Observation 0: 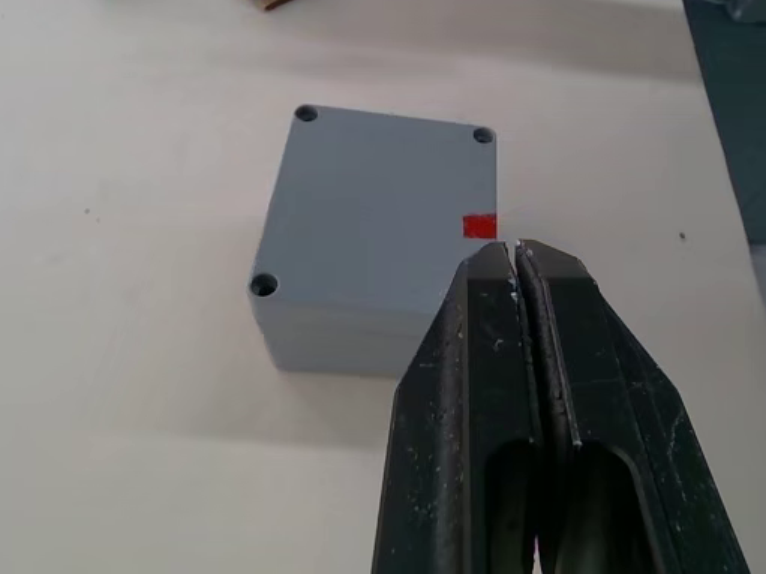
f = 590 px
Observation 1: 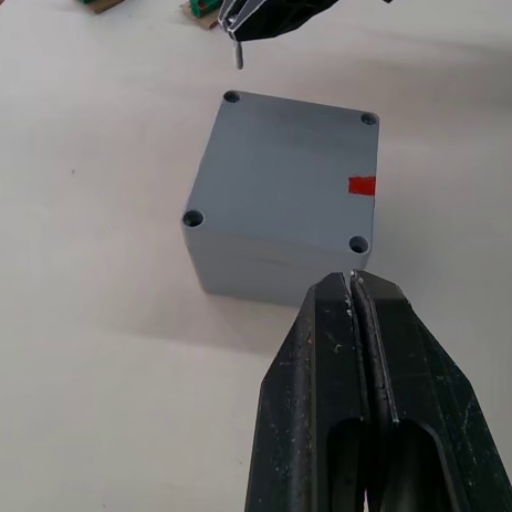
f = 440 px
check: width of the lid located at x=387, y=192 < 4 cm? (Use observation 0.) no
